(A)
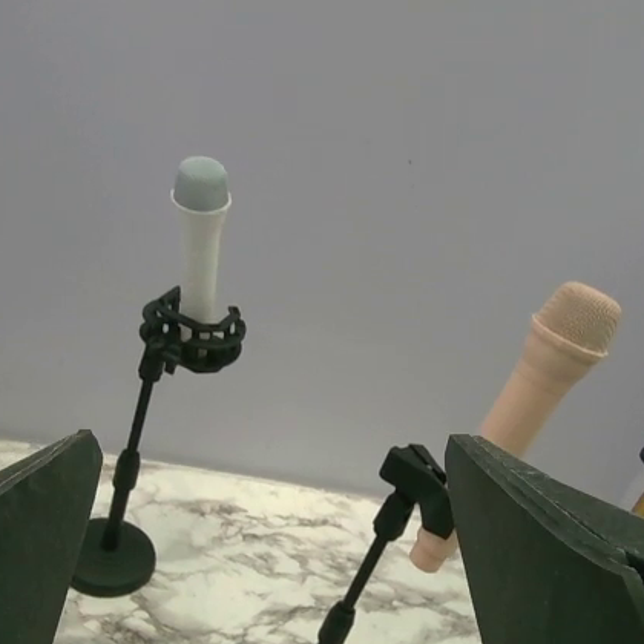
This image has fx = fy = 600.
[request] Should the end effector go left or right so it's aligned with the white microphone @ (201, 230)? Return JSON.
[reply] {"value": "left"}
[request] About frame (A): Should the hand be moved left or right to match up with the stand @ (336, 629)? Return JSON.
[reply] {"value": "right"}
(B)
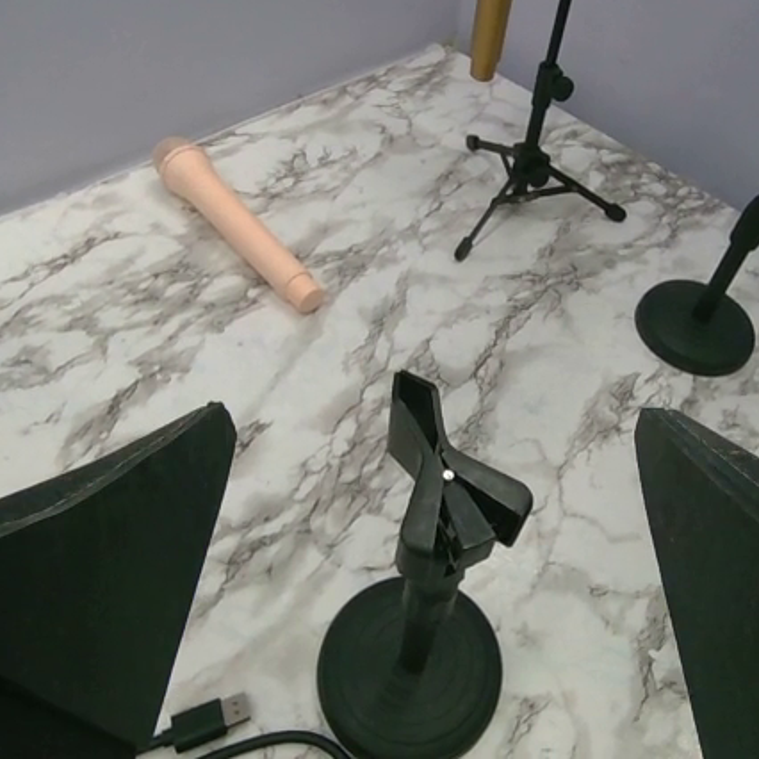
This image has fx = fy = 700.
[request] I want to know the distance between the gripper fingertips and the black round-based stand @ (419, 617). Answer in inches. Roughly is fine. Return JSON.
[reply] {"value_in": 8}
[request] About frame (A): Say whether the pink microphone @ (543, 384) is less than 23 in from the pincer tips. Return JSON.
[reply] {"value": true}
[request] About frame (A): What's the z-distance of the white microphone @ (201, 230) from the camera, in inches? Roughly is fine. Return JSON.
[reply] {"value_in": 20}
